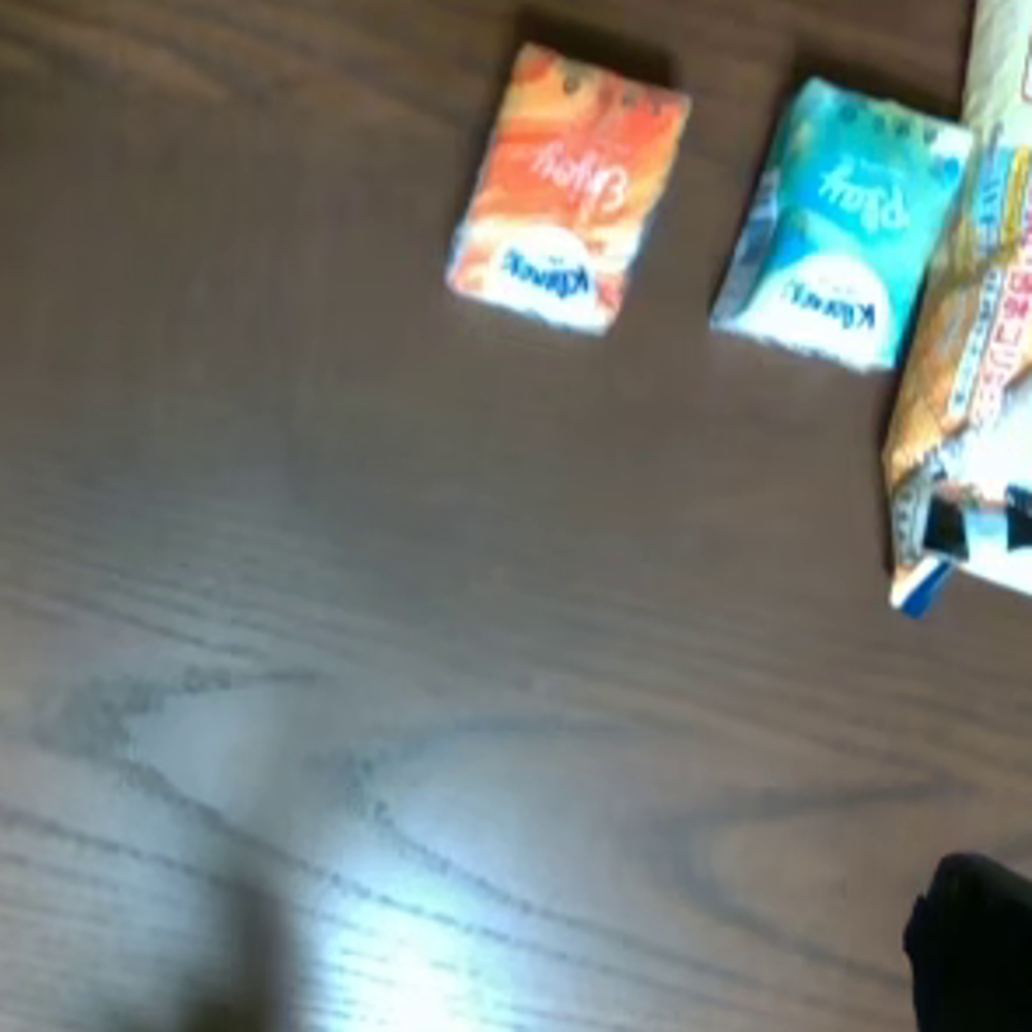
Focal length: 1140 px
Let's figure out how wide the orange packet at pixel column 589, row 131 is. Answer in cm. 5.1cm
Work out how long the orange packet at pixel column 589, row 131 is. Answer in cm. 7.3cm
